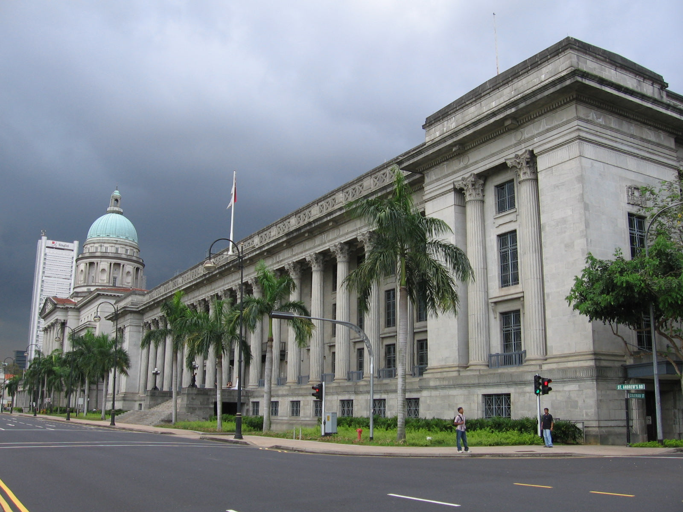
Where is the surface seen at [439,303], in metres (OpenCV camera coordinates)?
(4.26, 2.06, 28.88)

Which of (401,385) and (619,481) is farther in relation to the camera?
(401,385)

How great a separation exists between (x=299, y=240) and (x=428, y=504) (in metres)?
43.1

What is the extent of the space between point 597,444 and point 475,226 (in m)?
12.9

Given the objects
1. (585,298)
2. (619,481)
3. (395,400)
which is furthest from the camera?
(395,400)

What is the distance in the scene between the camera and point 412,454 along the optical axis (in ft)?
75.0

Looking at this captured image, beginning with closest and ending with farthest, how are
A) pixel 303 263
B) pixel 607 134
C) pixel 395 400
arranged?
1. pixel 607 134
2. pixel 395 400
3. pixel 303 263

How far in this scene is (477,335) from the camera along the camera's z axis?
110 ft

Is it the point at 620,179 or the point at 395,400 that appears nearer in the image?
the point at 620,179

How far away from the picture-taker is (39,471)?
57.8ft

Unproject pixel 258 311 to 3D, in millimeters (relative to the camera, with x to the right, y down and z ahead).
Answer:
(-5158, 3443, 40844)

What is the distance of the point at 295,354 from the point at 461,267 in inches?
1039

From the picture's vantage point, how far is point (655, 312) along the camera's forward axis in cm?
2591

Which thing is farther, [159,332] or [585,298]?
[159,332]

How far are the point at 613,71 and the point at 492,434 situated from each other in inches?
732

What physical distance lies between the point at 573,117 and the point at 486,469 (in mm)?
18478

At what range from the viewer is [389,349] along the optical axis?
148 feet

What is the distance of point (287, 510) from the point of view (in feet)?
36.2

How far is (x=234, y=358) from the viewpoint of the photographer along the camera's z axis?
65.5m

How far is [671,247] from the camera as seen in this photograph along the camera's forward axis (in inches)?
995

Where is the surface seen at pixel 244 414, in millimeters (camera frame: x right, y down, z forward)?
(-8463, 13880, 57844)

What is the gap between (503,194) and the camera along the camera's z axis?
3484 centimetres

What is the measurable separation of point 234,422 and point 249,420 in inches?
125
